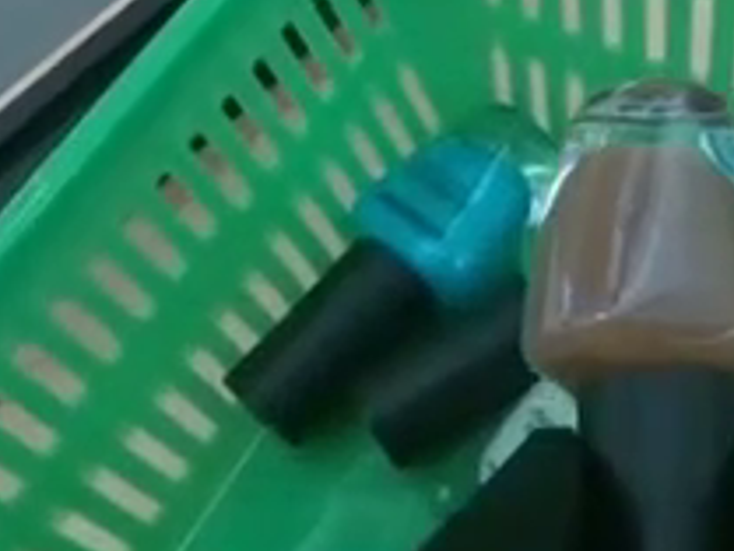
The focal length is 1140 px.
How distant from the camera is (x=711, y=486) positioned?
3.92 inches

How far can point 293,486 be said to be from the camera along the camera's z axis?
182 mm

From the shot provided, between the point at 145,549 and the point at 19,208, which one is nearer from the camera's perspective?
the point at 19,208

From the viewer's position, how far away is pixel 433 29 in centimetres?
18.5

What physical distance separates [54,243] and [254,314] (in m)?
0.038

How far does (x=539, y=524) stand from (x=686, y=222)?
0.138 ft

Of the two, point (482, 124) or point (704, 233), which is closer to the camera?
point (704, 233)

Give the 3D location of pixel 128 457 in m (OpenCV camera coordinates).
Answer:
(-0.034, 0.027, 0.175)

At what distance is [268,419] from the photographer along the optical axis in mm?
178

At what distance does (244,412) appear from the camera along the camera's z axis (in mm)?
186

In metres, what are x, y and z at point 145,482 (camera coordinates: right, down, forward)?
(-0.032, 0.031, 0.177)

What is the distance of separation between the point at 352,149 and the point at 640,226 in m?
0.081

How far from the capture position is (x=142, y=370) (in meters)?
0.172

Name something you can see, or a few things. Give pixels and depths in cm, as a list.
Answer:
- brown nail polish bottle [658,271]: 10.9 cm
- green basket [103,373]: 16.8 cm

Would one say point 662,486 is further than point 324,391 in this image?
No

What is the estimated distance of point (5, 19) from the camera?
1.606 metres

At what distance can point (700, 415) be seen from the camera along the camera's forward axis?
103 mm

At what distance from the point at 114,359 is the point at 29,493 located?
0.021m
